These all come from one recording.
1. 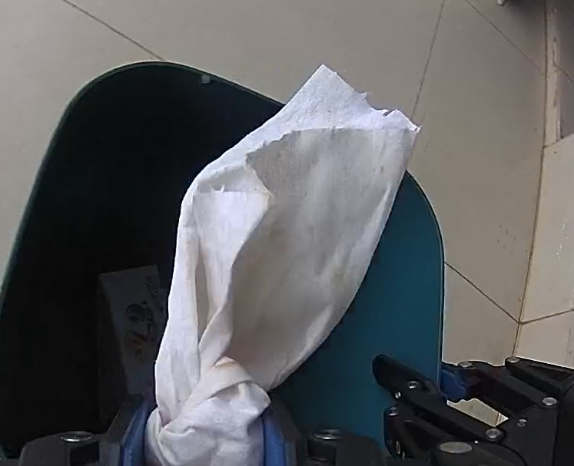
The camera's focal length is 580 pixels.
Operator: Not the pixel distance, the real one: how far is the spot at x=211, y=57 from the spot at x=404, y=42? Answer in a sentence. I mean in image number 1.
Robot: The direct distance between the spot at x=211, y=57 and the spot at x=404, y=42 works out to 12.9 in.
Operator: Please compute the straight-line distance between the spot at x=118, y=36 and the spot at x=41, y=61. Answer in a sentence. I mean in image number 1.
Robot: Taking depth into account, the spot at x=118, y=36 and the spot at x=41, y=61 are 3.6 in apart.
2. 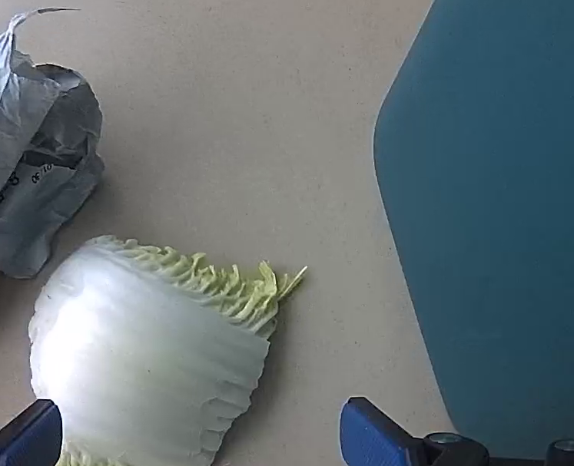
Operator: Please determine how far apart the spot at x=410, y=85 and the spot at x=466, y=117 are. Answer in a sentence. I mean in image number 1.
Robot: distance from the spot at x=410, y=85 to the spot at x=466, y=117 is roughly 4.3 in
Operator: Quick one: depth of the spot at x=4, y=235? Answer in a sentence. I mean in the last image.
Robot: The z-distance from the camera to the spot at x=4, y=235 is 7.4 in.
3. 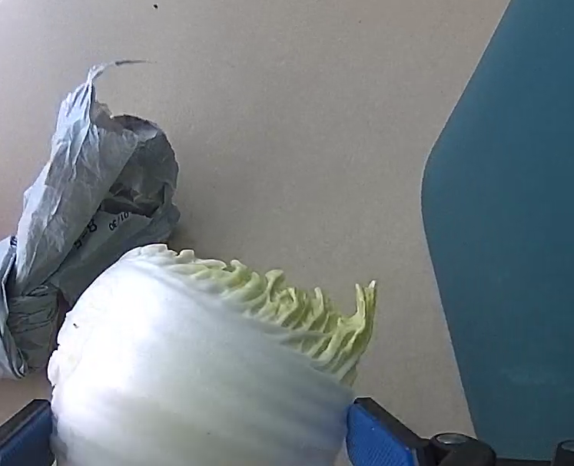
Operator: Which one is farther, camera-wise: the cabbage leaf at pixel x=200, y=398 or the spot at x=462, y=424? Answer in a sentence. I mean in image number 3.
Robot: Ranking the cabbage leaf at pixel x=200, y=398 and the spot at x=462, y=424 by depth, the farther comes out as the spot at x=462, y=424.
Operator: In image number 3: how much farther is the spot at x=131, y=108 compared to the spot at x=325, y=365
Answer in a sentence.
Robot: Along the optical axis, the spot at x=131, y=108 lies beyond the spot at x=325, y=365 by 5.0 in.
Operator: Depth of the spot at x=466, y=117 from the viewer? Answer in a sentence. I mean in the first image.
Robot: The spot at x=466, y=117 appears at a camera distance of 32.2 in.
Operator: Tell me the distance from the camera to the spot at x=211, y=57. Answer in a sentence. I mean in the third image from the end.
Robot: The spot at x=211, y=57 is at a depth of 24.3 in.
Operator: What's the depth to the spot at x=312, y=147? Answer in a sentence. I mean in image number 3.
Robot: The camera's distance to the spot at x=312, y=147 comes out to 10.4 in.
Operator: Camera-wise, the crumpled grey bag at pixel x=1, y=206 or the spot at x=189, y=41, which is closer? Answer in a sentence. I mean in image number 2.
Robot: In the depth comparison of the crumpled grey bag at pixel x=1, y=206 and the spot at x=189, y=41, the closer one is the crumpled grey bag at pixel x=1, y=206.
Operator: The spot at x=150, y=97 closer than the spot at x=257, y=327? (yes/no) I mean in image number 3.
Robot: no
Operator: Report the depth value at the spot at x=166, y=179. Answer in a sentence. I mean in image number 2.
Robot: The distance between the lens and the spot at x=166, y=179 is 9.0 in.
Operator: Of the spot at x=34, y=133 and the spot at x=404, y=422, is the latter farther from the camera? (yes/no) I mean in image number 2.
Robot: yes
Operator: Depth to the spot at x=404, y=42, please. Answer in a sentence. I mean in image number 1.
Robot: The depth of the spot at x=404, y=42 is 31.7 in.
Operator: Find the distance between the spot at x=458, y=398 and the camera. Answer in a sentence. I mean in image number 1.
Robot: Relative to the camera, the spot at x=458, y=398 sits at a depth of 10.8 in.
